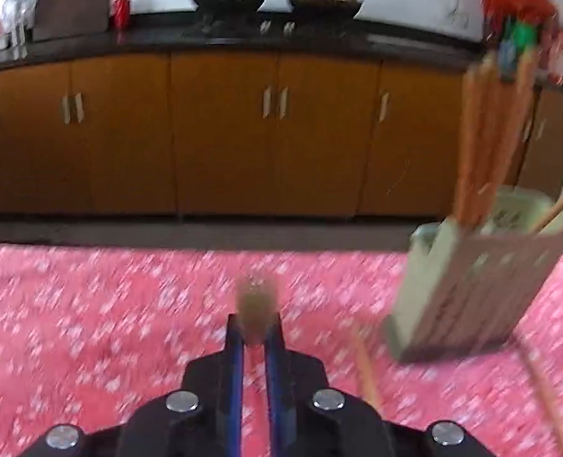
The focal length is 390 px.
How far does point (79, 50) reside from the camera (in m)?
1.181

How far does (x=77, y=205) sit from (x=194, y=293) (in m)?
1.404

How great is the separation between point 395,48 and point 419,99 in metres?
0.252

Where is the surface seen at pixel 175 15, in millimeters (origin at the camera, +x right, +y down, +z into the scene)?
(-496, -1034, 1615)

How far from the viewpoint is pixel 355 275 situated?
1.370ft

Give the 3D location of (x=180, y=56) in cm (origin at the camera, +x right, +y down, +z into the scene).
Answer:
(-34.7, -60.9, 124.0)

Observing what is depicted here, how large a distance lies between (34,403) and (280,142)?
131.9 cm

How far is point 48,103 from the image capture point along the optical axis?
49.48 inches

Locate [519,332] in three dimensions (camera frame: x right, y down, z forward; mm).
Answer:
(263, 112, 355)

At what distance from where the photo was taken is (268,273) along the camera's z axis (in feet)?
1.340

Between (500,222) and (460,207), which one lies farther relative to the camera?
(500,222)

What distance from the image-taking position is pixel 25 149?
1.346 meters

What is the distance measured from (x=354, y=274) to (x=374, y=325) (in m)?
0.077

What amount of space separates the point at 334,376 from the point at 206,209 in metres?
1.346

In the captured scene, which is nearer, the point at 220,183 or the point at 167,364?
the point at 167,364

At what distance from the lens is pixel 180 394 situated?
3.05 inches

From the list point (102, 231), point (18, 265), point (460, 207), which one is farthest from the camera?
point (102, 231)

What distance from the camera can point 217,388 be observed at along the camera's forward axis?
3.28 inches

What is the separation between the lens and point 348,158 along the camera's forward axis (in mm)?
1516

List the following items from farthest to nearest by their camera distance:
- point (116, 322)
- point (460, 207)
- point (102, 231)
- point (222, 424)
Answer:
point (102, 231)
point (116, 322)
point (460, 207)
point (222, 424)

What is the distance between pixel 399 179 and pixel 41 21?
1.900 metres

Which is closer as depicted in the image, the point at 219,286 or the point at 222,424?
the point at 222,424

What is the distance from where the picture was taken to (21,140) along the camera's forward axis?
1.318 metres
